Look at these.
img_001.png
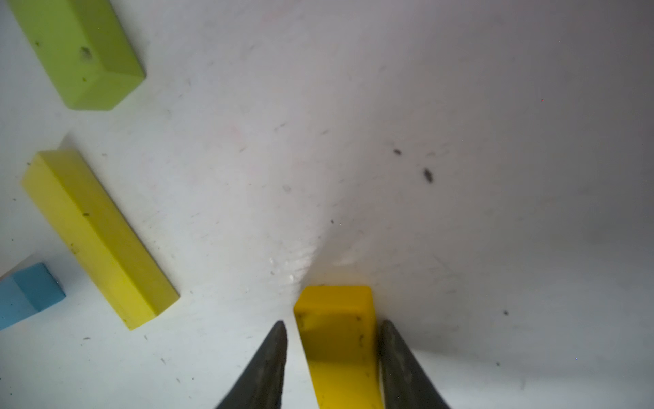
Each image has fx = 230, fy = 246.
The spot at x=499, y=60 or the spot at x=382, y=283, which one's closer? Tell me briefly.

The spot at x=499, y=60 is nearer.

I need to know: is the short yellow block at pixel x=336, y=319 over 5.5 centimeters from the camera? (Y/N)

Y

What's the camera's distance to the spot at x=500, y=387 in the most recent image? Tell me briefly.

It's 9 centimeters away.

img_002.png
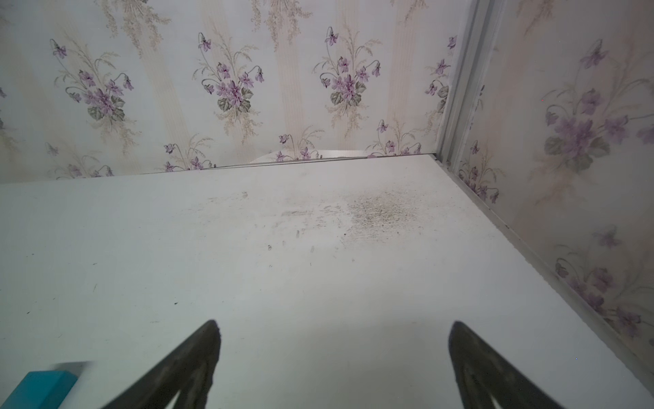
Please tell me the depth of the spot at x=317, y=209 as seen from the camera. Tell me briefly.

The depth is 35 centimeters.

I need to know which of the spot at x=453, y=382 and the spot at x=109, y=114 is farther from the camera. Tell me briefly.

The spot at x=109, y=114 is the farther one.

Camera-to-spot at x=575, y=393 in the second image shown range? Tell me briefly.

Roughly 17 centimeters from the viewpoint.

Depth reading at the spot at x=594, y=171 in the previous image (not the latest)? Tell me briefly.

About 6 centimeters from the camera.

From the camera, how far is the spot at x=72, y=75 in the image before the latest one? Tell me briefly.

8 centimeters from the camera.

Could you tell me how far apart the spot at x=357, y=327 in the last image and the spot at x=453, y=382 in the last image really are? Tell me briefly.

Close to 8 centimeters.

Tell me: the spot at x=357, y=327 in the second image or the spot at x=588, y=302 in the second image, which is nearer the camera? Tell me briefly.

It's the spot at x=357, y=327 in the second image.

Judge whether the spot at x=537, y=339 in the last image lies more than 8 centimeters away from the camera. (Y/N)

Y

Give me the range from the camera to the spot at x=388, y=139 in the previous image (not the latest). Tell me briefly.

7 centimeters.

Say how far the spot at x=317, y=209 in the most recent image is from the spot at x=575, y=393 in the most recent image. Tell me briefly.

Best guess: 29 centimeters.

